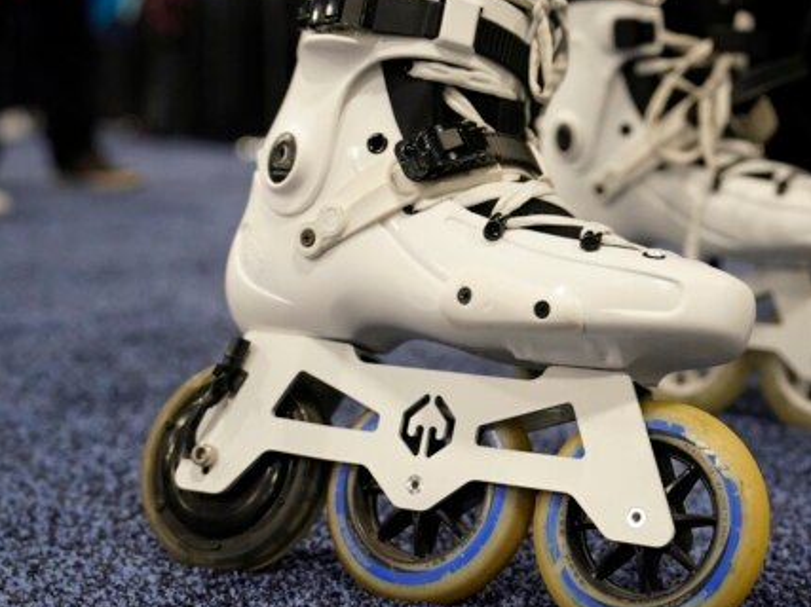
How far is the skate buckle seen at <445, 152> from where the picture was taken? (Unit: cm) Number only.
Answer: 94.1
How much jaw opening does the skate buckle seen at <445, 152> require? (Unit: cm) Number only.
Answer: 2.5
